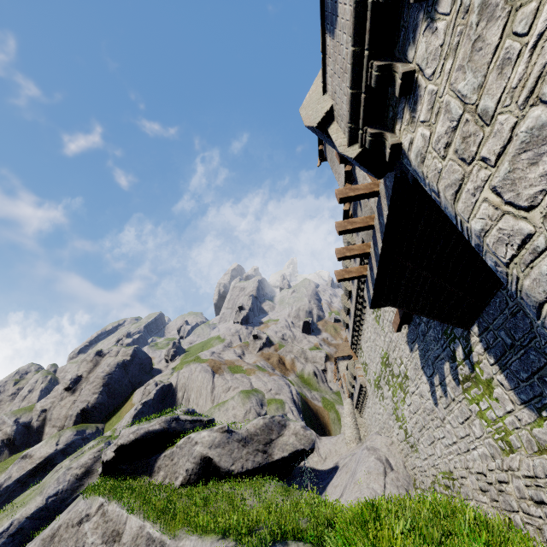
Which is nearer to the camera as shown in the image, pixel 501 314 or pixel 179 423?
pixel 501 314

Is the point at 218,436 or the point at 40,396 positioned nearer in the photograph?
the point at 218,436

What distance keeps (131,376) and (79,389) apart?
10.3 meters

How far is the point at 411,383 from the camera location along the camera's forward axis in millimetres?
15992

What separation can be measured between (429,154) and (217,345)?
75870mm

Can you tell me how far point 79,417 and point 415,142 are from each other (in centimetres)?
6981

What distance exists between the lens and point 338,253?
11.9 meters

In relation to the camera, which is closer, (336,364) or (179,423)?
(179,423)

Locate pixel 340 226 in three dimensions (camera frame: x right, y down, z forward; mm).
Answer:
(2637, -1864, 10750)

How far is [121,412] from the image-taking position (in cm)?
5638

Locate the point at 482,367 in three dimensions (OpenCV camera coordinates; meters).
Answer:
(7.06, 3.16, 9.23)

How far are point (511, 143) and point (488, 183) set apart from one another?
17.2 inches

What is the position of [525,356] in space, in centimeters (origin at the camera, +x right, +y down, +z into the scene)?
(677, 224, 736)

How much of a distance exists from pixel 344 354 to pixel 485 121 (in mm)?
42725

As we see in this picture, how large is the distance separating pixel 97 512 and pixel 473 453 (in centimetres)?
2354

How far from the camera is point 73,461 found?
31.9m

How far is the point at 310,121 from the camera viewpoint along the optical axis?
7195mm

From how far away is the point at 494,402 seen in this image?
8.94 m

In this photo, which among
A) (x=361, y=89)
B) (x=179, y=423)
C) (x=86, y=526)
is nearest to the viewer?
(x=361, y=89)

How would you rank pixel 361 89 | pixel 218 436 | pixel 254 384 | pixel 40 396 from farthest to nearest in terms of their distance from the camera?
1. pixel 40 396
2. pixel 254 384
3. pixel 218 436
4. pixel 361 89

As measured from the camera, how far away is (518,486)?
26.6 feet

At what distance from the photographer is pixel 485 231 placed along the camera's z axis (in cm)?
300

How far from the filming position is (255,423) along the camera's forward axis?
26.9 meters
